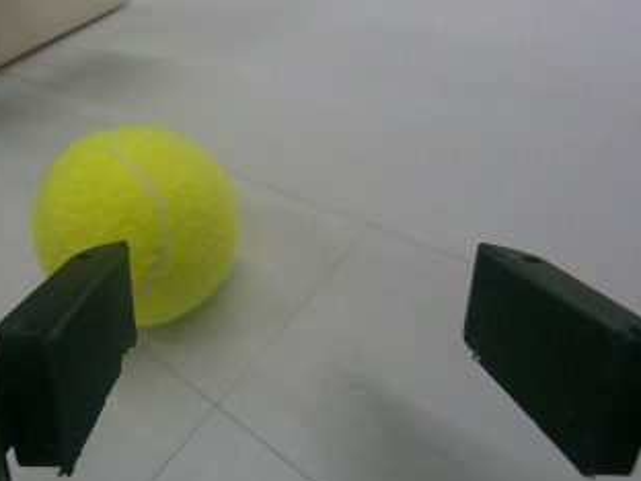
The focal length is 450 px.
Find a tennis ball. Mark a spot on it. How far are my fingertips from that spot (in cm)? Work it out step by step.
Where the fingertips would meet: pixel (293, 272), depth ≈ 11.2 cm
Tennis ball: pixel (136, 190), depth ≈ 12.6 cm
Forward = object depth - fingertip depth = 12.6 - 11.2 = 1.4 cm
Right of the fingertips ≈ -4.3 cm
Down from the fingertips ≈ -2.2 cm
Distance = sqrt(forward^2 + right^2 + down^2) = sqrt(1.4^2 + (-4.3)^2 + (-2.2)^2) = 5.0 cm
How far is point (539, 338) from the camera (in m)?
0.077
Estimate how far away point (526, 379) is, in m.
0.081
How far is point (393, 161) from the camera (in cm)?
20.8
